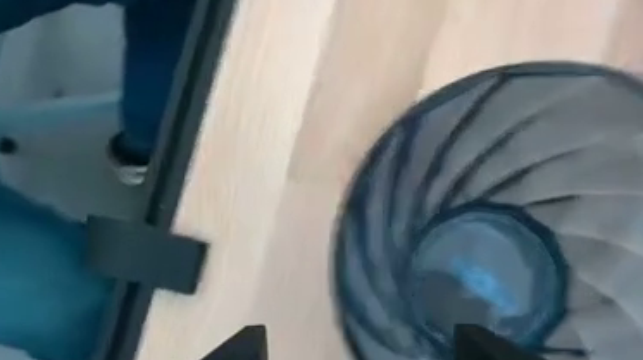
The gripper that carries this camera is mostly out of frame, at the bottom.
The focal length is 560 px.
fingertip-to-cup located at (559, 257) distance ... 14.5 centimeters
